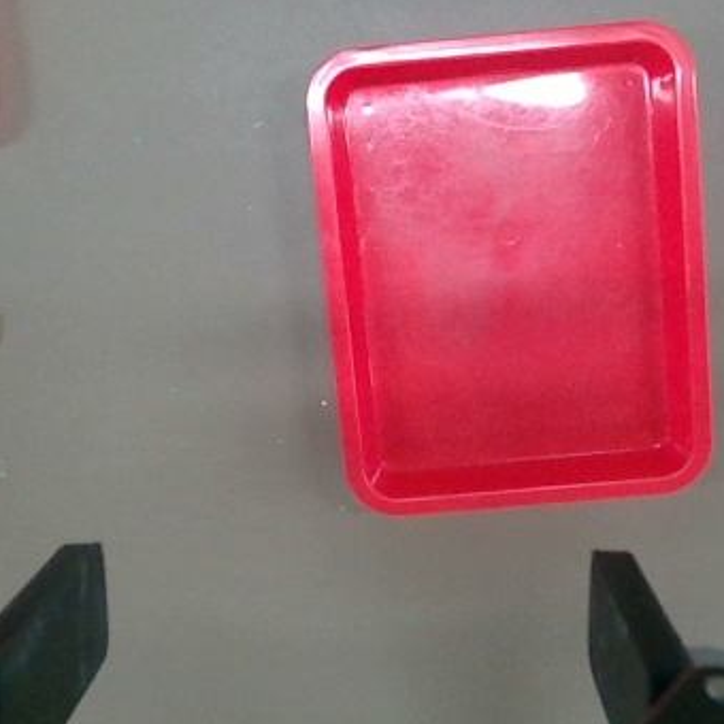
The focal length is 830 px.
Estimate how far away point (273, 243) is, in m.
0.603
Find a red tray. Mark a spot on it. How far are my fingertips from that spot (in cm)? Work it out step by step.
Where the fingertips would meet: at (355, 567), depth ≈ 16.4 cm
Red tray: at (505, 179), depth ≈ 59.1 cm
Ahead = object depth - fingertip depth = 59.1 - 16.4 = 42.7 cm
Right of the fingertips ≈ 7.9 cm
Down from the fingertips ≈ -12.2 cm
Straight-line distance = √(ahead² + right² + down²) = √(42.7² + 7.9² + (-12.2)²) = 45.1 cm
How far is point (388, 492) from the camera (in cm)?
59.9
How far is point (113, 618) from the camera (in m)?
0.644
